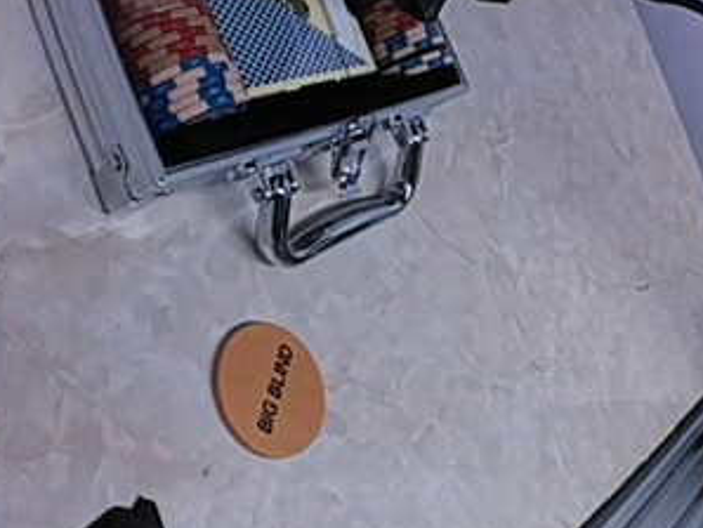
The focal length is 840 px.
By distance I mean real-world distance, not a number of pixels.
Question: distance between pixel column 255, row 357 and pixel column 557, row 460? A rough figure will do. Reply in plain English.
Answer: Straight-line distance, pixel column 255, row 357 to pixel column 557, row 460: 199 millimetres.

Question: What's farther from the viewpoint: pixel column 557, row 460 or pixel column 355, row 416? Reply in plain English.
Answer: Of pixel column 557, row 460 and pixel column 355, row 416, the one sitting further away is pixel column 557, row 460.

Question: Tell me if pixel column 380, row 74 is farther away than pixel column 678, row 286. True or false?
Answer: False

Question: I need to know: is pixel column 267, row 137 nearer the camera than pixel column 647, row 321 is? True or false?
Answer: True

